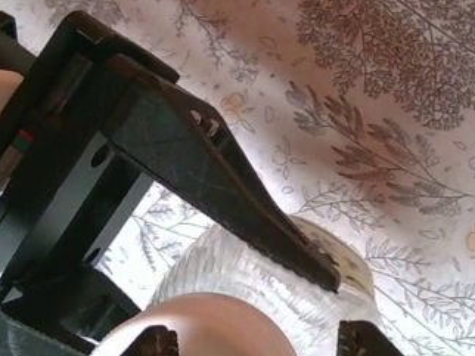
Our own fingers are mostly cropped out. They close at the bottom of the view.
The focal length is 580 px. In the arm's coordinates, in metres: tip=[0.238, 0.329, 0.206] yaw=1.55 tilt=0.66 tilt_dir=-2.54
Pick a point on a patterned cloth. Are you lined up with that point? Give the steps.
Patterned cloth: at (441, 6)
Where the gripper would land, going straight down: (260, 351)
Error right in the picture ≈ 0.011 m
Error up in the picture ≈ 0.111 m
Picture right, in the arm's axes = (cos(yaw), sin(yaw)) = (cos(1.55), sin(1.55)) = (0.021, 1.000)
Picture up, in the arm's axes = (-sin(yaw), cos(yaw)) = (-1.000, 0.021)
Move = error right × picture right + error up × picture up = 0.011 × (0.021, 1.000) + 0.111 × (-1.000, 0.021) = (-0.111, 0.013) m
Target = tip + move = (0.238, 0.329) + (-0.111, 0.013) = (0.127, 0.342) m
Distance to move = √((-0.111)² + 0.013²) = 0.112 m
Lined up (within 0.02 m)? 0.112 ≥ 0.02, so no
